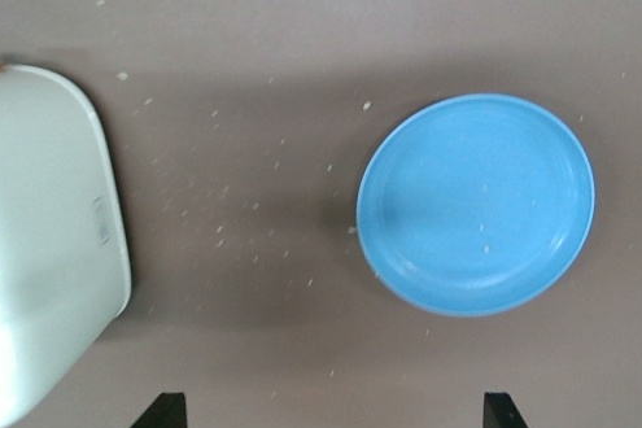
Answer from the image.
### How far does the blue plate @ (476, 201) sit from the gripper fingertips (m)?
0.301m

### How far must you still advance to be level with the white appliance @ (22, 245) (m)?
0.147m

### Give me the side offset to the white appliance @ (22, 245), measured from the fingertips. [m]
Left by 0.204m

### I'd like to know the vertical offset, gripper frame, from my fingers' line to the white appliance @ (22, 245). [m]
Up by 0.029m

